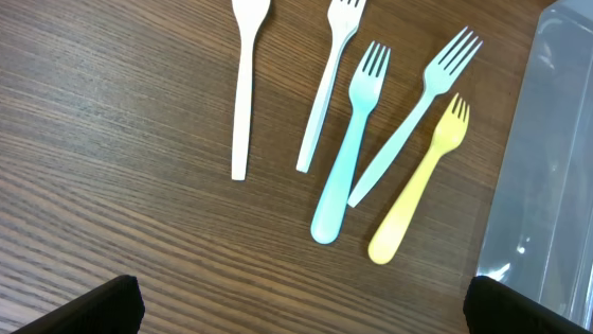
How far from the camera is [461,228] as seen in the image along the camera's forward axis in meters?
0.288

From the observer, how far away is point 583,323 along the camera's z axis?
30.6cm

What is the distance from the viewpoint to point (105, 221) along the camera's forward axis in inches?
8.98

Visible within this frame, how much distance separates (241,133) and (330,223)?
0.092 metres

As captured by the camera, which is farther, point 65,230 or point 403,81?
point 403,81

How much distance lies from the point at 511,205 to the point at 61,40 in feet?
1.230

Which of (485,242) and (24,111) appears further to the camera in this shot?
(485,242)

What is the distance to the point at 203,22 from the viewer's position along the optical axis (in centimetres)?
25.2

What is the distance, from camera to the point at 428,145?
287mm

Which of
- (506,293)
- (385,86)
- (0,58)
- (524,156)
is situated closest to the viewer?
(506,293)

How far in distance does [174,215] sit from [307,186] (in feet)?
0.318

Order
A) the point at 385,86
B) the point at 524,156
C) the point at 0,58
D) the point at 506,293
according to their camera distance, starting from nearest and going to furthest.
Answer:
the point at 506,293 < the point at 0,58 < the point at 385,86 < the point at 524,156

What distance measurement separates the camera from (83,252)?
0.224 metres

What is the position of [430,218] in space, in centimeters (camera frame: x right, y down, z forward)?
(11.1, 4.3, 28.2)

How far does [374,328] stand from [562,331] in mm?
224

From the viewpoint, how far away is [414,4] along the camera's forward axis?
0.966 ft

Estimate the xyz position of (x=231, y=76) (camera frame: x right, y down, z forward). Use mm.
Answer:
(-48, -66, 254)

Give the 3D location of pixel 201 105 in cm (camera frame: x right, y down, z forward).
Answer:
(-6.7, -4.4, 24.7)

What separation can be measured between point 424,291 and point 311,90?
0.185m

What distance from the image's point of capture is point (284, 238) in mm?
254

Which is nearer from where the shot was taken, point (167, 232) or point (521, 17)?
point (167, 232)

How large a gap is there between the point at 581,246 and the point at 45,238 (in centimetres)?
44.4

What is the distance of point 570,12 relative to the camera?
1.066 ft
